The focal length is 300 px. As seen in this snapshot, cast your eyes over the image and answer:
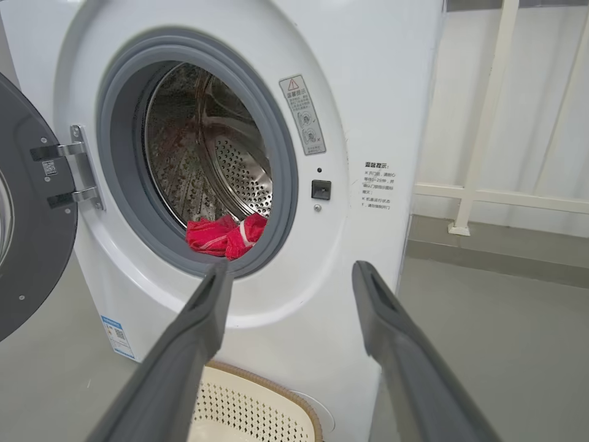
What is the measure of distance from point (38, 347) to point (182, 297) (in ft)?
1.683

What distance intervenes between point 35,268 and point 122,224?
0.135 meters

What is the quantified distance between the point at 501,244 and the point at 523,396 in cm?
58.1

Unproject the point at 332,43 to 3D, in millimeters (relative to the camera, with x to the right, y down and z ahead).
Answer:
(33, -153, 257)

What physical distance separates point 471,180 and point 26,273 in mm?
1156

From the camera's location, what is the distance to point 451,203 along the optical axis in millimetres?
1093

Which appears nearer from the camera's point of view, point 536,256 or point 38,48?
point 38,48

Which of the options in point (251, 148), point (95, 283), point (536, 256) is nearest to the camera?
point (95, 283)

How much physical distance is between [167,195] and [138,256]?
12.3 centimetres

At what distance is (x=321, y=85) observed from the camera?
0.285 m

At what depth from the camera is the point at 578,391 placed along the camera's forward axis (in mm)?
576

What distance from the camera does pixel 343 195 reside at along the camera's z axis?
1.055ft

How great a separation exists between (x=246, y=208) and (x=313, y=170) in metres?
0.479

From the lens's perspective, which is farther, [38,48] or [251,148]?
[251,148]

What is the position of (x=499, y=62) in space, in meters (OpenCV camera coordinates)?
(0.565, -0.435, 0.822)

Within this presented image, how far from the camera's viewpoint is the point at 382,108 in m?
0.263

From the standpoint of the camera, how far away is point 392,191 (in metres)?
0.287

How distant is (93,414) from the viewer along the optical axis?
0.540 m

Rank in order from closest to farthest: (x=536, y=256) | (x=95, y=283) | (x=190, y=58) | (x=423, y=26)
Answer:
(x=423, y=26), (x=190, y=58), (x=95, y=283), (x=536, y=256)

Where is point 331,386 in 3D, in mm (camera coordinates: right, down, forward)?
(51, 233, 419)

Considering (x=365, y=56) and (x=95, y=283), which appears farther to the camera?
(x=95, y=283)

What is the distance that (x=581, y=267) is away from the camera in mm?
889

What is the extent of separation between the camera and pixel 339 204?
32.8 centimetres
